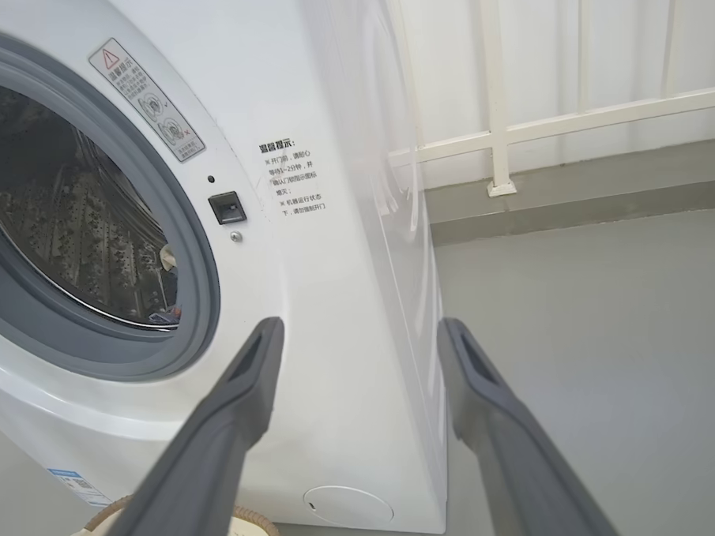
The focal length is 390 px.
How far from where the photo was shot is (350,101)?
225 mm

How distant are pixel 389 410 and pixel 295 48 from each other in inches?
10.47

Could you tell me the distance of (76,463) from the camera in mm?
496

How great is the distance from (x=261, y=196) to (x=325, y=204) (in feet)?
0.13

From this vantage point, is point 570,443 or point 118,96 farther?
point 570,443

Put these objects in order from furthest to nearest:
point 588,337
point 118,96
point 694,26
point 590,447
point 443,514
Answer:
point 694,26, point 588,337, point 590,447, point 443,514, point 118,96

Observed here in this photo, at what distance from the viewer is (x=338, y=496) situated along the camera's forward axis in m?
0.40

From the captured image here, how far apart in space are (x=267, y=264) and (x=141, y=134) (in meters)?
0.12

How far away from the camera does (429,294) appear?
0.52 metres

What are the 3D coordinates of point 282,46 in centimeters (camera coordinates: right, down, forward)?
(-3.7, -10.9, 18.9)

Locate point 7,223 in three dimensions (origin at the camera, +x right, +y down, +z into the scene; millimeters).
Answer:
(-405, -51, 425)

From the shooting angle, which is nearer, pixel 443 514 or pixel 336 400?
pixel 336 400

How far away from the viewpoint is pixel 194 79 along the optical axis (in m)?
0.20

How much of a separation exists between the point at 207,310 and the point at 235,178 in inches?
4.93

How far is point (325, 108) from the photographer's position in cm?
20.3

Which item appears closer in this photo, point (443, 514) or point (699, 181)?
point (443, 514)

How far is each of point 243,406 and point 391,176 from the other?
0.951 feet

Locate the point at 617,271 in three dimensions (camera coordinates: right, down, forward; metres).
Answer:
(0.520, 0.008, 0.773)

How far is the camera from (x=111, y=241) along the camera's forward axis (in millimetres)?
606

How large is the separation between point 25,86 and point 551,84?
0.97m

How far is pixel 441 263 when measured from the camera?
3.155ft

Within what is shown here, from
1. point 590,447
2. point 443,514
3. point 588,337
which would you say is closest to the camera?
point 443,514

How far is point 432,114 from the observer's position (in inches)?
36.83
